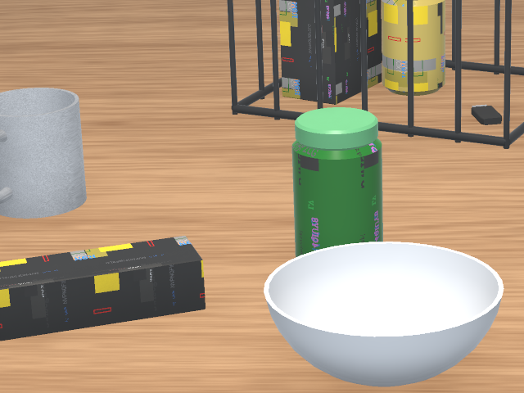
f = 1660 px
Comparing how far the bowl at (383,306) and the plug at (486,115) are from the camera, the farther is the plug.
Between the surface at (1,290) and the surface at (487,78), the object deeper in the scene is the surface at (487,78).
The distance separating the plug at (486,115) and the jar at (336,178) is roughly 39.7 centimetres.
